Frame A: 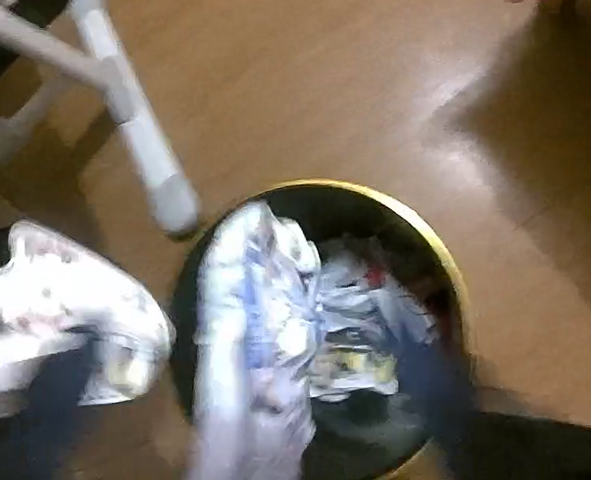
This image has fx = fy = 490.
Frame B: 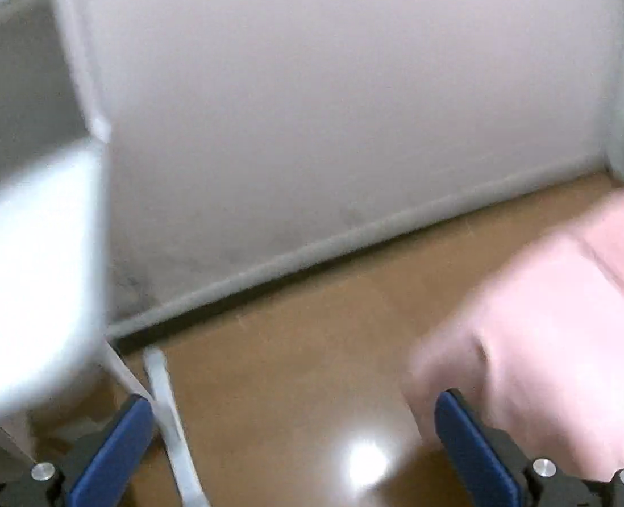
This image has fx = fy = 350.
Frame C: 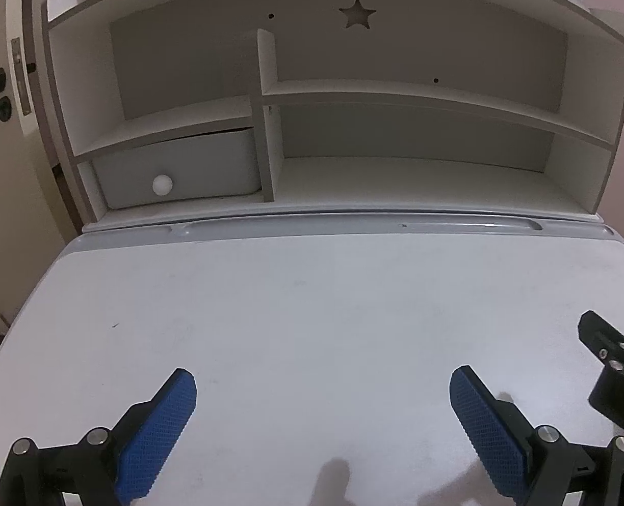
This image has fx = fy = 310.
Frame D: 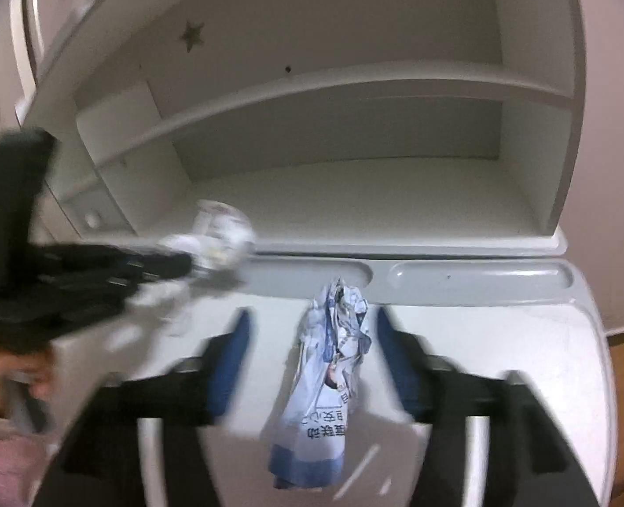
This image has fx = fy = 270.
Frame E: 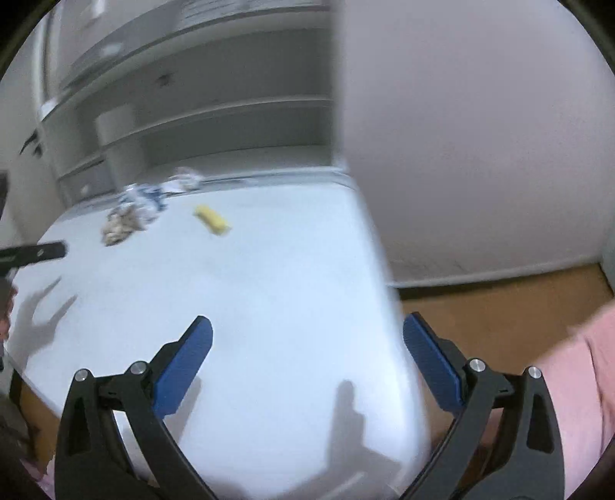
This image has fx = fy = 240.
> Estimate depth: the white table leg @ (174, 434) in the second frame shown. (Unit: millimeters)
639 millimeters
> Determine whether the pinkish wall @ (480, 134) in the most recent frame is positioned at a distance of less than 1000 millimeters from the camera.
yep
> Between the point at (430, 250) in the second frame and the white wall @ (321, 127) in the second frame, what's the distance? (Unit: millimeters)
575 millimeters
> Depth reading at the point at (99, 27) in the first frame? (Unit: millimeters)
655 millimeters
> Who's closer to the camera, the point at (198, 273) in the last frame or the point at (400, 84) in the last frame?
the point at (198, 273) in the last frame
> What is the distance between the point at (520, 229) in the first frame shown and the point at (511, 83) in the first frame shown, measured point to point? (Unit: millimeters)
165 millimeters
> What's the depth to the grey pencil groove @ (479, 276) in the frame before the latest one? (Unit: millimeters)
164 millimeters
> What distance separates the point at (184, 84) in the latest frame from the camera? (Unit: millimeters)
397 millimeters
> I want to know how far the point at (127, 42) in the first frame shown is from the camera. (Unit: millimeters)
668 millimeters
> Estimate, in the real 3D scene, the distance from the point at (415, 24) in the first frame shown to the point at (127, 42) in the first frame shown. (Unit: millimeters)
429 millimeters
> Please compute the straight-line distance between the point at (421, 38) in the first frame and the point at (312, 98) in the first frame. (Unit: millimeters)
155 millimeters
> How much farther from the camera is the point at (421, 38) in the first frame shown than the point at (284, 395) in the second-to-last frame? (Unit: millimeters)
392 millimeters
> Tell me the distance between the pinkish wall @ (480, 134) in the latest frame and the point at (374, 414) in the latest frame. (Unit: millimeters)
753 millimeters
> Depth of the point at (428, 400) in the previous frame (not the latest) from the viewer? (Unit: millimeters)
65 millimeters
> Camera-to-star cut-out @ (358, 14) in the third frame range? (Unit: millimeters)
333 millimeters
